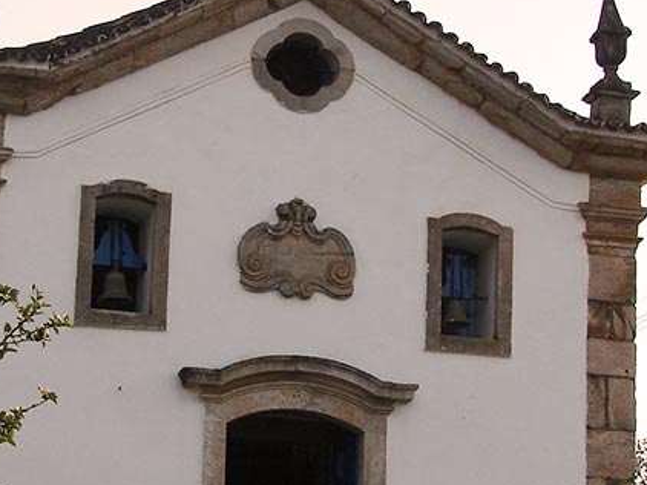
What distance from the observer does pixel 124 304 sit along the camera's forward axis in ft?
65.3

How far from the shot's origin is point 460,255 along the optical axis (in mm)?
21426

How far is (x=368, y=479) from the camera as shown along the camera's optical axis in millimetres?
19979

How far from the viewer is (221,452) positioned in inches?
770

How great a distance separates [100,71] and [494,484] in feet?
16.5

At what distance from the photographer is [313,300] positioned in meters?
20.2

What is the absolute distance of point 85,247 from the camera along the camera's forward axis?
19638 mm

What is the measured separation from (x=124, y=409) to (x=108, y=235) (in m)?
1.67

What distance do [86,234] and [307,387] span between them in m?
2.34

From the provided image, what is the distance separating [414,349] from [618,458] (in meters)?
2.14

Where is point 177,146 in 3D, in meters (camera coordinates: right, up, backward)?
(-1.29, 0.85, -20.21)

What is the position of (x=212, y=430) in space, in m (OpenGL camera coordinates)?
(-0.95, -1.61, -19.58)

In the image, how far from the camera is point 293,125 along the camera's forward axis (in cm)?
2062

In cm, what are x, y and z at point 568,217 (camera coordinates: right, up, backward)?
(225, 23, -2130)

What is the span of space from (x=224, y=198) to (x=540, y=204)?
3054mm

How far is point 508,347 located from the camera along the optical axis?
20777 mm

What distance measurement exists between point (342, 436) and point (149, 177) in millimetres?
2906

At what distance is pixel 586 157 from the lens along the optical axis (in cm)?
2139
